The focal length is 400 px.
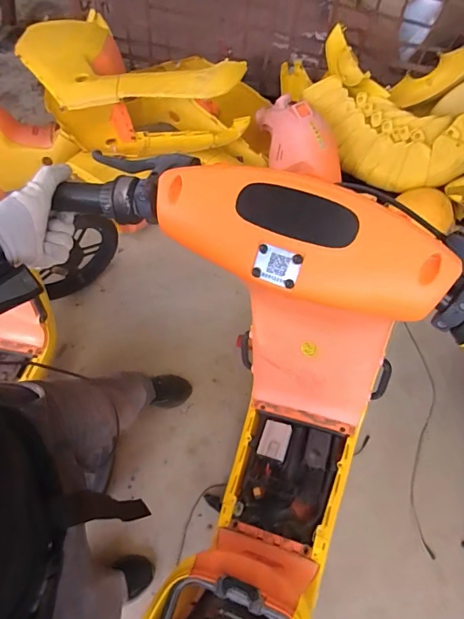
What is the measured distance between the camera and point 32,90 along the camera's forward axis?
83.24 inches

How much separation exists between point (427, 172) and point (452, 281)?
1.23 m

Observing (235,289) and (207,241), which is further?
(235,289)

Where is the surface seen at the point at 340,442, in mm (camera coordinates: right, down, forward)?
(283, 350, 1048)

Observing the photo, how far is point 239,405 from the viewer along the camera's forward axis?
136.0 cm

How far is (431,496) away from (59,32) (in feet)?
6.66

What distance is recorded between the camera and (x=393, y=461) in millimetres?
1385

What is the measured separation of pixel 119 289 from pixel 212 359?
0.46m

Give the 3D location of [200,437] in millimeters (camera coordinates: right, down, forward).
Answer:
(-106, 427, 1311)

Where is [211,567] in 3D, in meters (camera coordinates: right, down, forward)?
(-0.035, 0.429, 0.642)

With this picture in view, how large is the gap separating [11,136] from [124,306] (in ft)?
2.75

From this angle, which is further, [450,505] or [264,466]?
[450,505]

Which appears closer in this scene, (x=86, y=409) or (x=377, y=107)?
(x=86, y=409)

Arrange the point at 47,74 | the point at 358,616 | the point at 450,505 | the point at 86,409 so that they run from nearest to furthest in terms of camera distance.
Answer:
the point at 86,409
the point at 358,616
the point at 450,505
the point at 47,74

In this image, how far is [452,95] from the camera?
60.03 inches

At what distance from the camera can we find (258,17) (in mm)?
1603

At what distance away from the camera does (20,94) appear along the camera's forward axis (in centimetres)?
210.4

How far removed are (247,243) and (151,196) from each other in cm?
12.8

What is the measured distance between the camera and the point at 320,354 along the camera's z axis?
0.96 meters

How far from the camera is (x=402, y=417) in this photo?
1.44 metres

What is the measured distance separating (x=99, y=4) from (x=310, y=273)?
206.1cm

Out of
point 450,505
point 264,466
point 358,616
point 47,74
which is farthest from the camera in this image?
point 47,74

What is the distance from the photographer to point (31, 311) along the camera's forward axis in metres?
1.03
